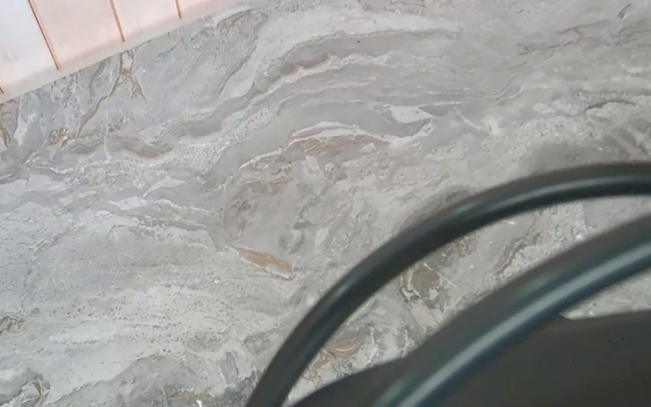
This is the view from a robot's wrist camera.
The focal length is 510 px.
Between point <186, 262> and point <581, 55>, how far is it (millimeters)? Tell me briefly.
They're about 395 mm apart.
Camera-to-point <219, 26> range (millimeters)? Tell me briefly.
540 mm or so.
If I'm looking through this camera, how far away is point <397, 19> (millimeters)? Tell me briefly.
I'd say 552 mm.
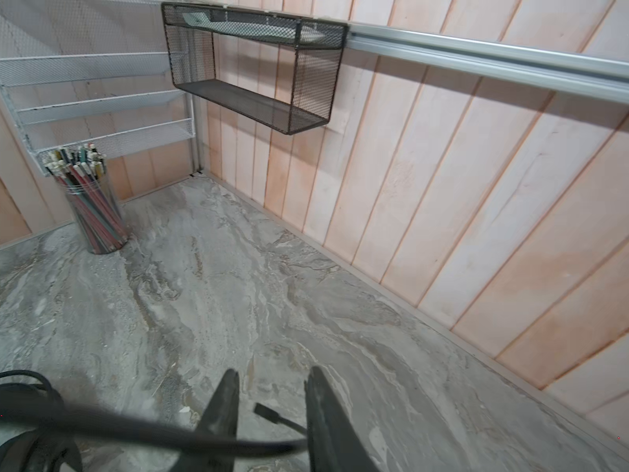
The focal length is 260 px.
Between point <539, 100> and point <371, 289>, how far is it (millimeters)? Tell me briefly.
They're about 348 mm apart.
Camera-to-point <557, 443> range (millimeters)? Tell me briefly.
416 mm or so.
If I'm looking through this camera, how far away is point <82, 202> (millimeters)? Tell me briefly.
I'd say 406 mm.
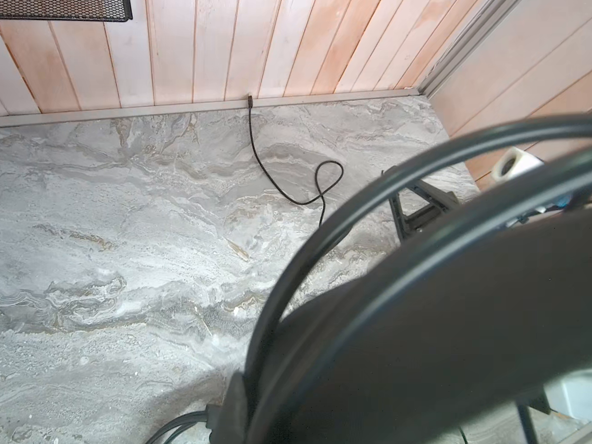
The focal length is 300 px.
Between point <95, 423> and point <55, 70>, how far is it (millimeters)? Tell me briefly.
They're about 500 mm apart.
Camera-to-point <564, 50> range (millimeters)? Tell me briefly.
645 mm or so.
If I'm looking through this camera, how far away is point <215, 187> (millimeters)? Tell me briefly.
I'd say 536 mm.
